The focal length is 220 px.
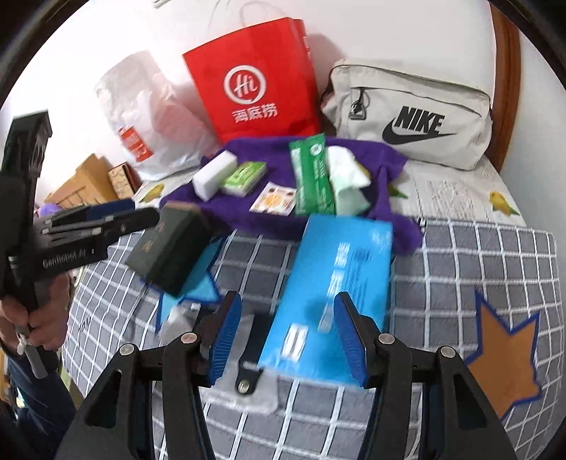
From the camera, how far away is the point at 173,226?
258 millimetres

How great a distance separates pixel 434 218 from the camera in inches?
9.47

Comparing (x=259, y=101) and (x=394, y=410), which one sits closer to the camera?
(x=394, y=410)

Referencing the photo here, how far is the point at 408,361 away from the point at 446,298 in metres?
0.184

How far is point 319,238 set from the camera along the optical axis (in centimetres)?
20.3

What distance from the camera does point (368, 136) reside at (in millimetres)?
337

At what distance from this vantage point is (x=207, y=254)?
0.973 ft

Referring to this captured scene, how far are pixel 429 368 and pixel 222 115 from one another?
1.662 feet

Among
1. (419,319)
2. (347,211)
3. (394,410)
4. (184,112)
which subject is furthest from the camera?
(184,112)

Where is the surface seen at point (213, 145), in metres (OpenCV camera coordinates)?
(-0.181, -0.233, 0.477)

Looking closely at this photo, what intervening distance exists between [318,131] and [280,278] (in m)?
0.320

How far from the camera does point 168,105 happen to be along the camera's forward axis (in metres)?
0.353

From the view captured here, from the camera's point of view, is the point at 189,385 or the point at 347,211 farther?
the point at 347,211

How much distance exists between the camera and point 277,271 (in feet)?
0.847

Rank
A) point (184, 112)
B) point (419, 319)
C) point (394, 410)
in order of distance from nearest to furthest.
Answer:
1. point (394, 410)
2. point (419, 319)
3. point (184, 112)

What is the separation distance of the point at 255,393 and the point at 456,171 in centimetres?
46.6

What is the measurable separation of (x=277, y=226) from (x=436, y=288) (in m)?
0.205

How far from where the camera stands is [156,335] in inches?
9.05

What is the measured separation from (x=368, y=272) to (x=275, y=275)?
11.8cm

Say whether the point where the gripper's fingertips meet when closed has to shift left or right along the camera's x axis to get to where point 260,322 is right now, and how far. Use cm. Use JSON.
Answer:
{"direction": "left", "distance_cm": 2.9}

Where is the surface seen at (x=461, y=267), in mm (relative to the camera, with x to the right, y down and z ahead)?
(207, 32, 197)

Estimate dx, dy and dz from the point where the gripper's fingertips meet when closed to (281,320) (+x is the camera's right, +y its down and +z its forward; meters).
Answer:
(-0.006, 0.026, 0.035)

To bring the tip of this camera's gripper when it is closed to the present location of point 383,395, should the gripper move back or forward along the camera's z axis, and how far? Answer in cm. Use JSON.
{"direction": "back", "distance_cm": 8.2}

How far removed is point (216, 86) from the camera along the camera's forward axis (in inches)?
13.43

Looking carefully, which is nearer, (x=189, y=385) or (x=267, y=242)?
(x=189, y=385)

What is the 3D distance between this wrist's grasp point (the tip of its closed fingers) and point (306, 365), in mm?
55

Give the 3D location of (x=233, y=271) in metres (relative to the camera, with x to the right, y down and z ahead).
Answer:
(-0.068, 0.039, 0.268)
